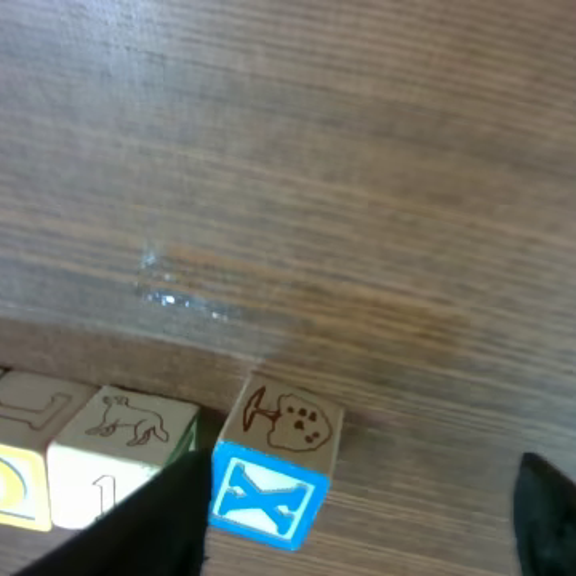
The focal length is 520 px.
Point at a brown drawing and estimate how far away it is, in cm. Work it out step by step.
Pixel: (124, 416)
Endpoints: (103, 414), (166, 433)
Size in pixels = sqrt((166 - 103)^2 + (433 - 414)^2) = 66 px
Real size ≈ 1.9 cm
Depth = focal length * real size / size in pixels = 520 * 1.9 / 66 = 15.0 cm
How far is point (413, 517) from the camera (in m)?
0.171
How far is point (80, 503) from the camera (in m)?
0.138
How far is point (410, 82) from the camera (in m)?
0.119
